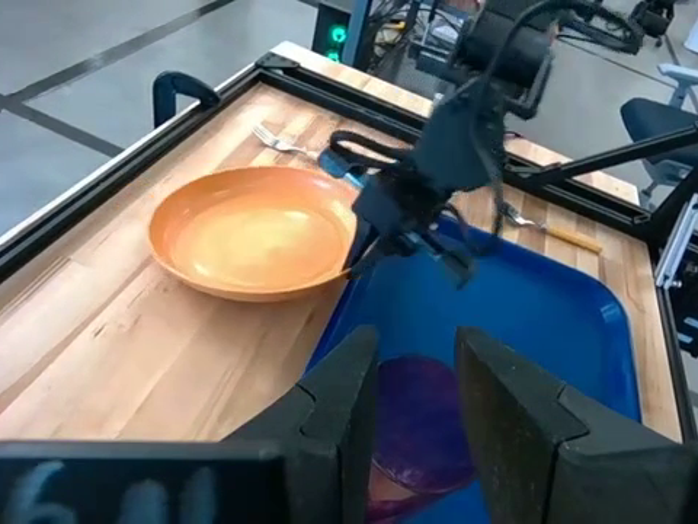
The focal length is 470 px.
(1) Does the camera see the spot at [119, 380] at a greater distance than the cup at [416, 422]? Yes or no?
Solution: yes
(2) What's the z-distance of the spot at [493, 366] from the camera? [centimetres]
Solution: 8.1cm
(3) Range to the spot at [247, 347]? [centimetres]
Solution: 48.4cm
